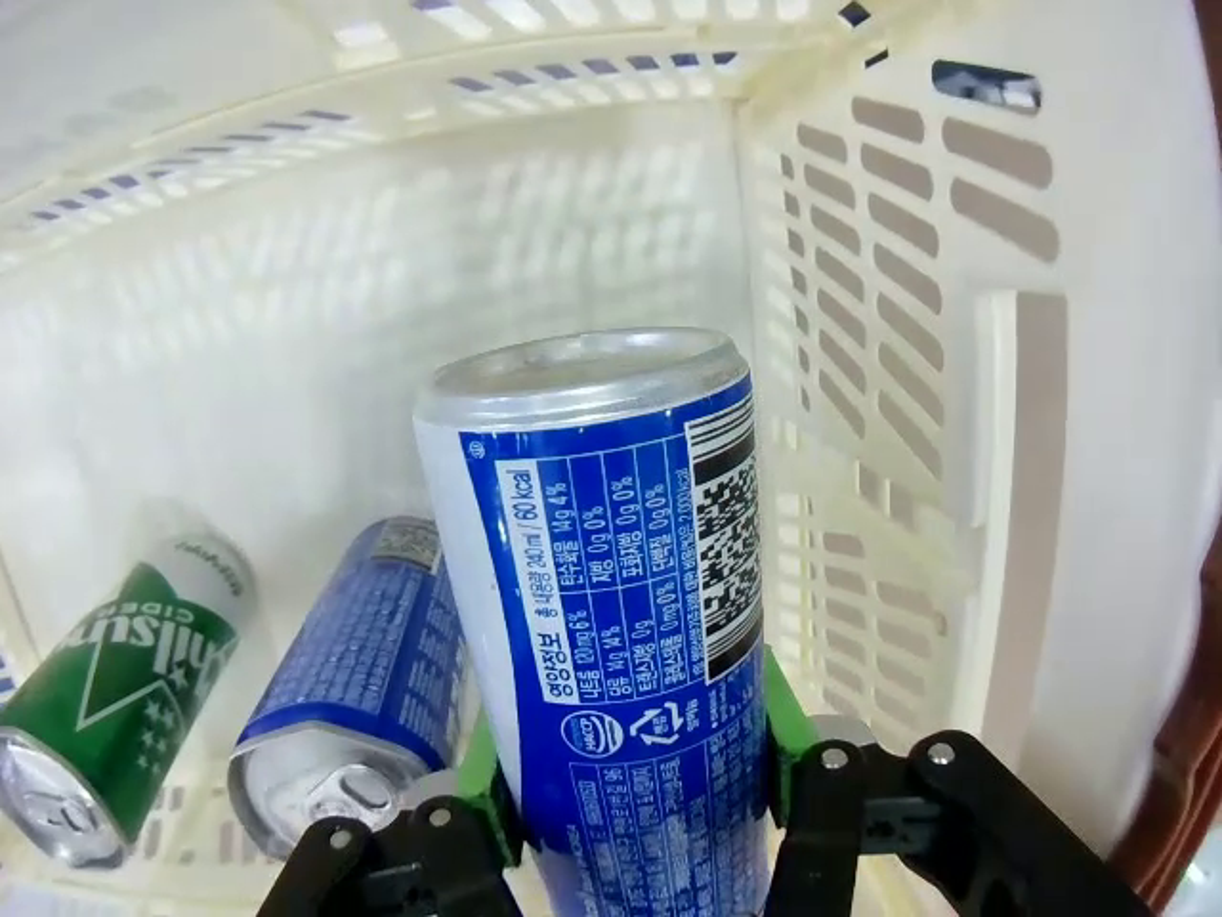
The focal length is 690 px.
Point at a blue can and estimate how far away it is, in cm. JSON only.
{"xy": [615, 631], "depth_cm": 9.0}
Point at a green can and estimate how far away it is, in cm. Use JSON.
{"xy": [115, 679], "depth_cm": 15.2}
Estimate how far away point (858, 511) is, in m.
0.181
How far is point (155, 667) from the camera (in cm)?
16.9
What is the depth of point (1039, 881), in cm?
6.8
